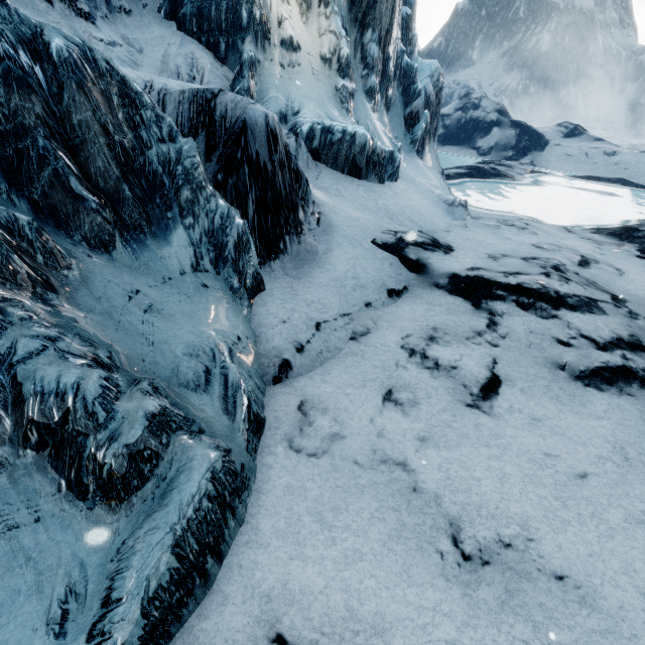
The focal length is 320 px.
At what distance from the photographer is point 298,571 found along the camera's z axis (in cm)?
294

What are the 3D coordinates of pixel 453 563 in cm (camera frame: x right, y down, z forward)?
(125, 230, 308)

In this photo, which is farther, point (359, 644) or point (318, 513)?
point (318, 513)

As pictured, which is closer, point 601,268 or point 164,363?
point 164,363

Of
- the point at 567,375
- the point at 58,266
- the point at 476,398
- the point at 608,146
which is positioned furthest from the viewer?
the point at 608,146

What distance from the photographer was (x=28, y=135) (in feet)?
11.1

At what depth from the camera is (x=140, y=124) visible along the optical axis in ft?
14.3

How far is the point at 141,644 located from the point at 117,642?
18 centimetres

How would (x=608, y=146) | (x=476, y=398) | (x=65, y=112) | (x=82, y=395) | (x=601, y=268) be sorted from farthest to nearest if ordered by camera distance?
(x=608, y=146) > (x=601, y=268) > (x=476, y=398) > (x=65, y=112) > (x=82, y=395)

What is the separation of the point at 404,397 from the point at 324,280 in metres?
3.18

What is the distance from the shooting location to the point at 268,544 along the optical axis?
310 centimetres

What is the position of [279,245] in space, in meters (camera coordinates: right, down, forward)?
(-0.88, -1.58, 6.60)

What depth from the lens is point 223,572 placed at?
113 inches

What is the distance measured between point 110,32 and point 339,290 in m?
9.93

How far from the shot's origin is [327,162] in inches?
415

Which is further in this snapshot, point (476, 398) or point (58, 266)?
point (476, 398)

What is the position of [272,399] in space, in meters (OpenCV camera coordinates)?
(-0.70, 1.08, 4.53)

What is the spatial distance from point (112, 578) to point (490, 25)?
4139 inches

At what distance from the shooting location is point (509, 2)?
70.6 meters

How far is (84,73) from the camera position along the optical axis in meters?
3.72

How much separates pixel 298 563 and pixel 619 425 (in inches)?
190

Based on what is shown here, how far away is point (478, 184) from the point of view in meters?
23.3

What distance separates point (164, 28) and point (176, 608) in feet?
47.4
